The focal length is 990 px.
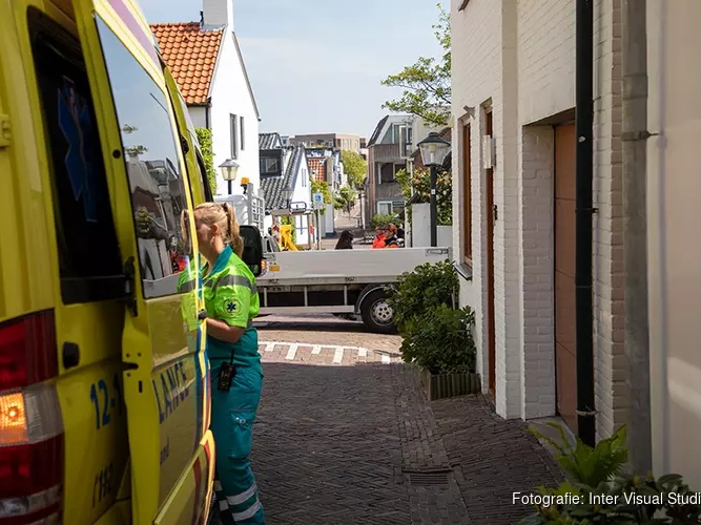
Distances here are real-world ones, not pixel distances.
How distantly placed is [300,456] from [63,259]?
5165 millimetres

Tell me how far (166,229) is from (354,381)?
322 inches

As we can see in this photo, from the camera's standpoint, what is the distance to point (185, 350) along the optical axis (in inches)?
148

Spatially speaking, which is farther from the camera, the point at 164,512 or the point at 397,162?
the point at 397,162

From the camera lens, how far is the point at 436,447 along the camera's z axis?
25.0 ft

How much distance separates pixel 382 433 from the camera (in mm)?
8483

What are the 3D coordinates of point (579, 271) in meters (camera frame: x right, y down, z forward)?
(1.17, 0.05, 5.08)

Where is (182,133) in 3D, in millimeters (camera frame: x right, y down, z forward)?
(-898, -687, 5258)

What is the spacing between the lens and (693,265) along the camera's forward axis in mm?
3777

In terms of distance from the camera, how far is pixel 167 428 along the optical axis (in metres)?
3.34

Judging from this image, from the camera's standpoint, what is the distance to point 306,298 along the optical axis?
17.1m

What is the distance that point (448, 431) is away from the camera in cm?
807

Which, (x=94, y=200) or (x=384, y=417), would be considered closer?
(x=94, y=200)

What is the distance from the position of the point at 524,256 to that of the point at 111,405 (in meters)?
4.92

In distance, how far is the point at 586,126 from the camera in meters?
4.92

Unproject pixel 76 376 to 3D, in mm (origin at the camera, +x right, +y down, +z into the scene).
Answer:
(-760, 316, 2725)

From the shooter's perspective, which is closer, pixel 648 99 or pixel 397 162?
pixel 648 99

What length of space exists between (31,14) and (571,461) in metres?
2.66

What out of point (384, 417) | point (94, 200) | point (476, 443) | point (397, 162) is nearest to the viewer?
point (94, 200)

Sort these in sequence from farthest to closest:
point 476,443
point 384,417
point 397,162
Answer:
1. point 397,162
2. point 384,417
3. point 476,443

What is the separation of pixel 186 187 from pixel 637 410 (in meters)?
2.18

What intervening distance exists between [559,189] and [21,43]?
16.9 feet

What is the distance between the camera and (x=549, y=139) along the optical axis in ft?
24.3
